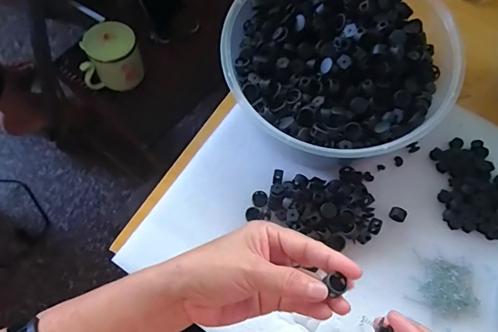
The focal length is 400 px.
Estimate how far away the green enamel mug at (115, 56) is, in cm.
70.6
